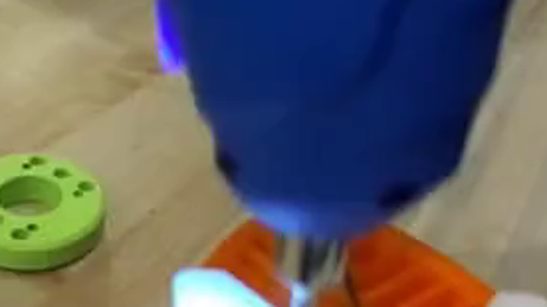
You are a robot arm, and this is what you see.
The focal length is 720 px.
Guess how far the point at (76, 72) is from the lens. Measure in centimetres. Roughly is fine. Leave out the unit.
57
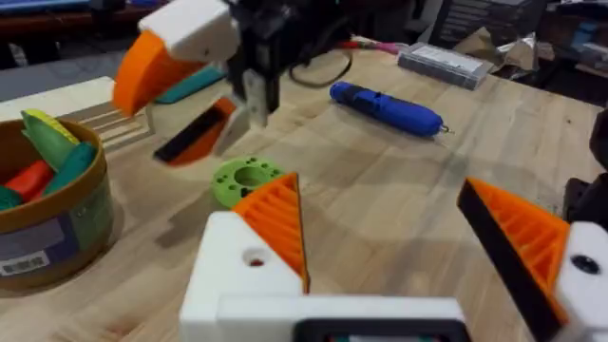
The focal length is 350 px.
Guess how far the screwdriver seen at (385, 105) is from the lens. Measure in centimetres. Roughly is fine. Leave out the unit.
58
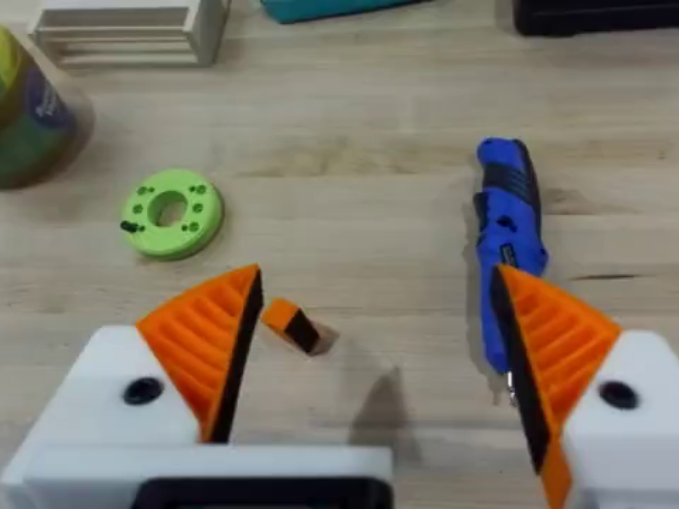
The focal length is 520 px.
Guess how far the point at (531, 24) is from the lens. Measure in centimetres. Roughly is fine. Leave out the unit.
51
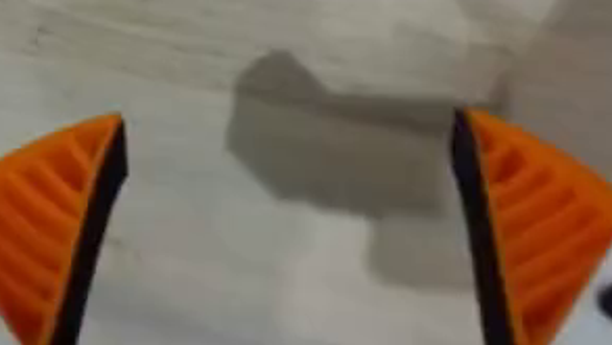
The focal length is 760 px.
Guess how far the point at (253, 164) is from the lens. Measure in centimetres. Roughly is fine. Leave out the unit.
30
